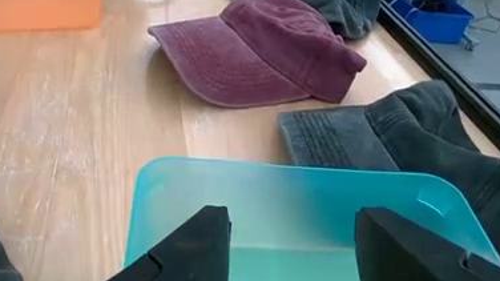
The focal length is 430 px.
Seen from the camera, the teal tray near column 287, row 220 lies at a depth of 27 cm.
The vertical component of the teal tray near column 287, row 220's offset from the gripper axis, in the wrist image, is 8 cm down.
